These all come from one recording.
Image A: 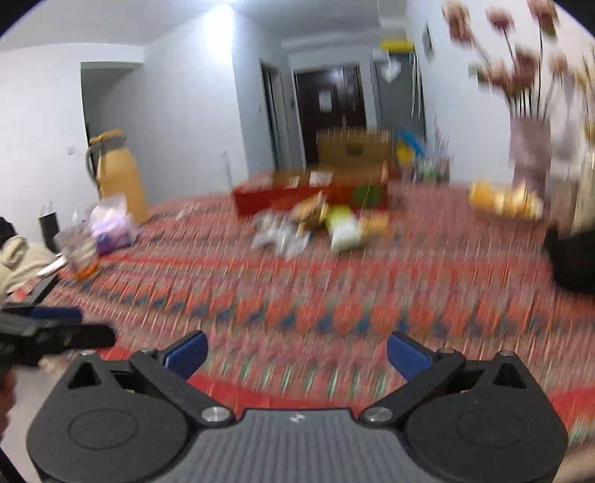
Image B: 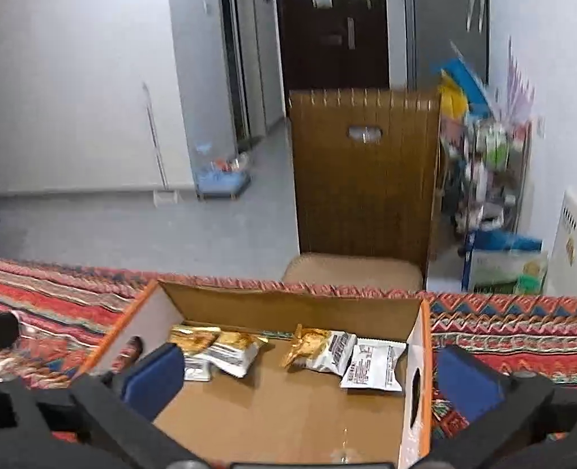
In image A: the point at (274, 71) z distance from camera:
11.5 feet
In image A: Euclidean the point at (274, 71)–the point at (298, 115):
3.5 feet
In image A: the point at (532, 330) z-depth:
0.6 feet
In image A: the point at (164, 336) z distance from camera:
0.9 feet
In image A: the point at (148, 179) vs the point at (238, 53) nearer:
the point at (238, 53)
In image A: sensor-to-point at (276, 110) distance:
12.2 feet
